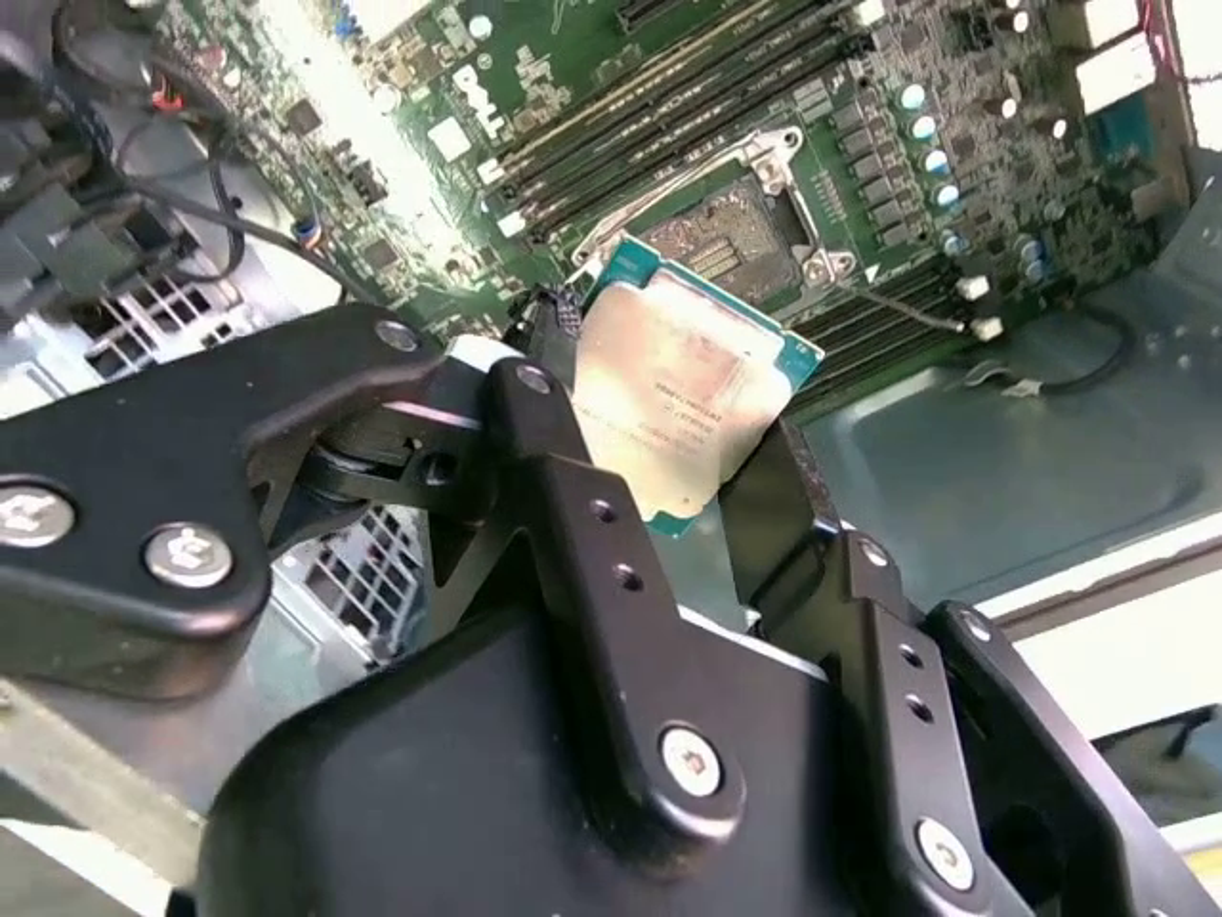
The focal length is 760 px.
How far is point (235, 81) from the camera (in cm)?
28.8
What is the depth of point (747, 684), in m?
0.087
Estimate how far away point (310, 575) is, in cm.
32.3
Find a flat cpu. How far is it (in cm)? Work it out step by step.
Pixel: (678, 392)
Edges: (576, 338), (754, 446)
Apparent size = sqrt((754 - 576)^2 + (446 - 338)^2) = 208 px
Actual size: about 4.3 cm
Depth = focal length * actual size / apparent size = 760 * 4.3 / 208 = 15.7 cm
